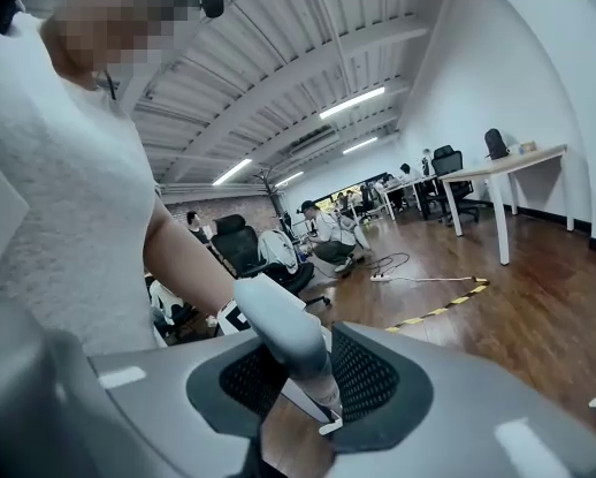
Operator: Estimate the camera's range to point (312, 96). Use a full sentence.
Robot: From where the picture was taken, point (312, 96) is about 2.79 meters away.
Operator: Which is further into the scene, point (299, 107) or point (443, 258)? Use a full sentence.
Robot: As for point (299, 107) and point (443, 258), the farther away is point (299, 107).
Operator: how far point (443, 258) from point (312, 96)
Use a full sentence.
Robot: A straight line from point (443, 258) to point (312, 96) would be 3.48 meters long.
Operator: How far back from the lens is point (258, 95)? Use a full sentence.
Robot: Looking through the camera, point (258, 95) is about 2.14 meters away.
Operator: what depth is point (409, 214) at
Use a full sentence.
Robot: The distance between the lens and point (409, 214) is 3.60 meters.
